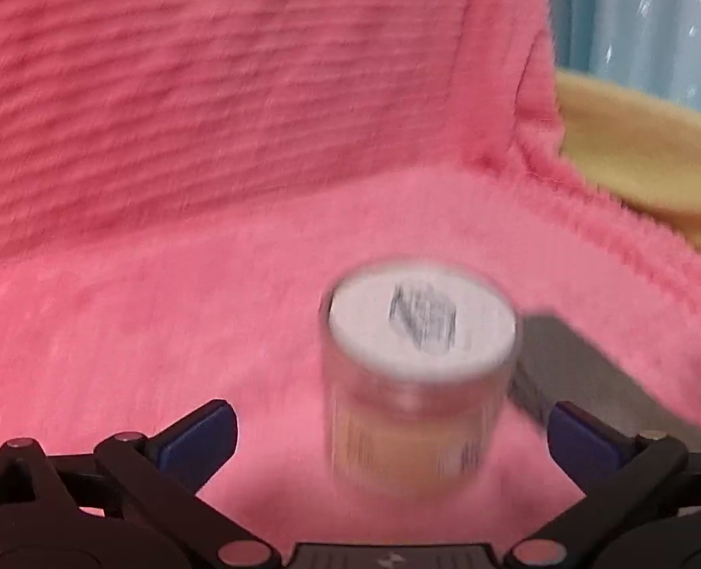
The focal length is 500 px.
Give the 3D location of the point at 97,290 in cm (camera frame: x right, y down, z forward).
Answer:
(-18.3, 0.4, 33.4)

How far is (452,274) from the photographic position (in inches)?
8.91

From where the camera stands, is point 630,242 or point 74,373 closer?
point 74,373

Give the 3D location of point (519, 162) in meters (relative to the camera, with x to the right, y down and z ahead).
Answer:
(0.199, -0.146, 0.565)

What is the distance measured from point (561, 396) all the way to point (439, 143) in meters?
0.396

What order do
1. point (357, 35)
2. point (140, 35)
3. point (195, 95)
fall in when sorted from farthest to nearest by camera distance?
point (357, 35), point (195, 95), point (140, 35)

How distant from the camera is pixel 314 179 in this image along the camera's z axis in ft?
1.594

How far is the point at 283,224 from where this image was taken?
0.430m

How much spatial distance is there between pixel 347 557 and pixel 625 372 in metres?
0.257

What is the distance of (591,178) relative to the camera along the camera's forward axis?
21.10 inches

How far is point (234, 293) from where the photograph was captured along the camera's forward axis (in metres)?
0.343

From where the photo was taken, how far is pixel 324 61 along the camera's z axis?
1.423 feet

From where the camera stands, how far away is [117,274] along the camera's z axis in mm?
351

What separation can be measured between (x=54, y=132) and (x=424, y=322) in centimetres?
31.3

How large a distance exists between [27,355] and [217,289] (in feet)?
0.464

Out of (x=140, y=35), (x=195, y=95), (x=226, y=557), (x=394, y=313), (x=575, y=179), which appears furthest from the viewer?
(x=575, y=179)

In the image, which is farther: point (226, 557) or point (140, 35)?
point (140, 35)

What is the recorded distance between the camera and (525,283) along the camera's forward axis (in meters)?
0.373

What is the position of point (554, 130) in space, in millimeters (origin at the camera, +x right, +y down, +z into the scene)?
(244, -189, 560)

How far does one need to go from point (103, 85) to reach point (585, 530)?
39.5 centimetres

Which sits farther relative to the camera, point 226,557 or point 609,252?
point 609,252

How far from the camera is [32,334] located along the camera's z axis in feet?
0.950

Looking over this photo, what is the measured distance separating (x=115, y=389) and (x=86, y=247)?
0.171m
